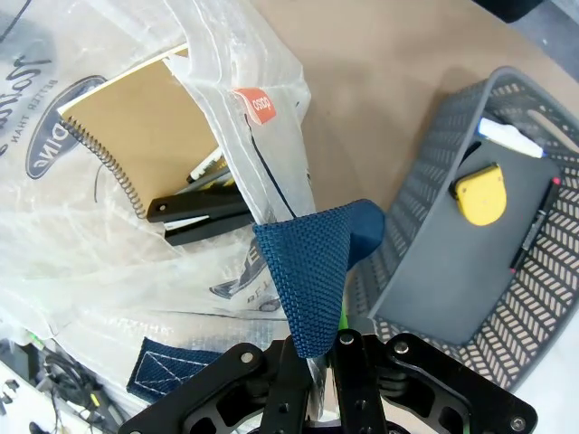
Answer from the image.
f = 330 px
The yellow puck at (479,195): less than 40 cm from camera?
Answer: yes
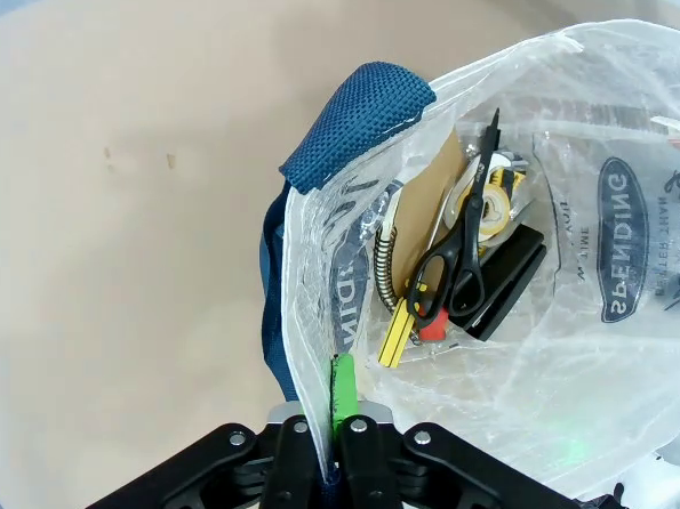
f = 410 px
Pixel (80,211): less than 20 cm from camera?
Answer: no
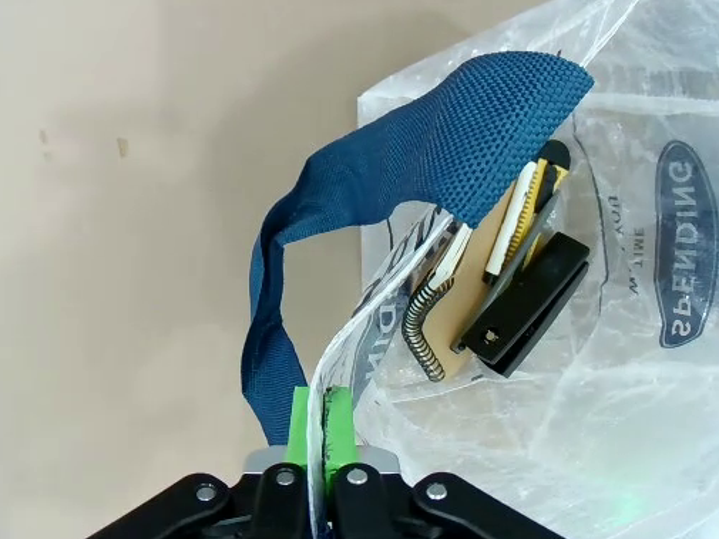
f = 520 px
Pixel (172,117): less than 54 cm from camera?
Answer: yes
